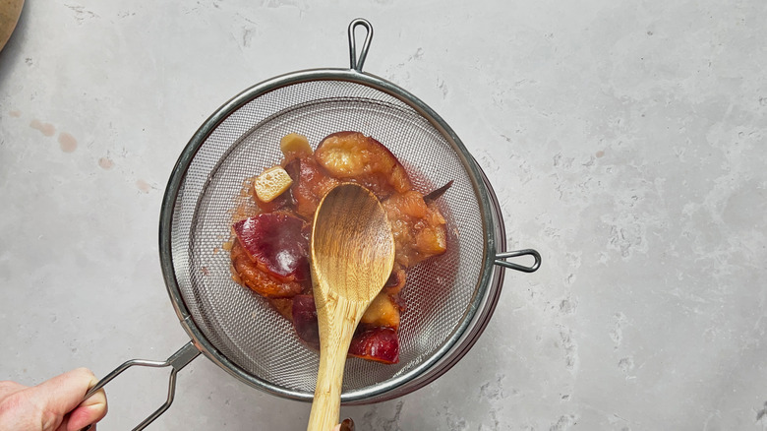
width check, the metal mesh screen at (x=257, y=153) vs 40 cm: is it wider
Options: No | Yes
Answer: No
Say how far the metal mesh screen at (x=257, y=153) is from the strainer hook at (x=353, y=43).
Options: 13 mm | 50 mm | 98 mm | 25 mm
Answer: 98 mm
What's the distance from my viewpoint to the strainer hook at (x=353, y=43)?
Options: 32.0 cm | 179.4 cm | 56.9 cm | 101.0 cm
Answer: 56.9 cm
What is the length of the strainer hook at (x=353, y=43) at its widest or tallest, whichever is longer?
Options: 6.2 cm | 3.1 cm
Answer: 3.1 cm
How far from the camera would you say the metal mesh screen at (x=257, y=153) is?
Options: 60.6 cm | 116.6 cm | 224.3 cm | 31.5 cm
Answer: 60.6 cm
